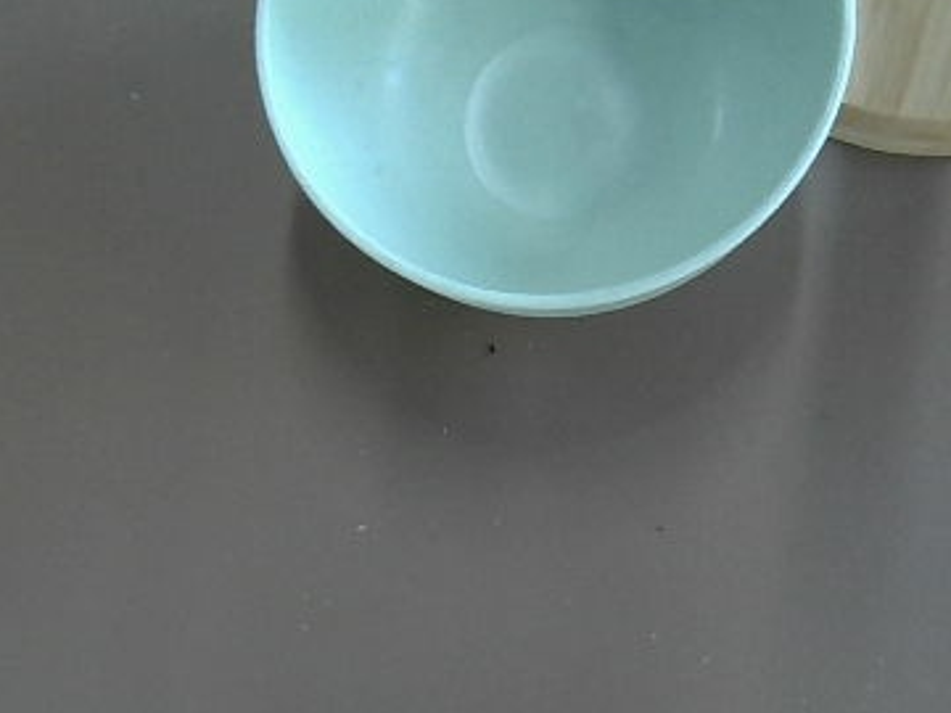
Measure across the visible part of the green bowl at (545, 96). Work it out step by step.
True size ≈ 12.8 cm
Opposite edges: (265, 102), (838, 102)
Size in pixels = 838 - 265 = 573 px
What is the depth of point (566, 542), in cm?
31.6
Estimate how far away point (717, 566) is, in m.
0.312
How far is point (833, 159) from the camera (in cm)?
32.2
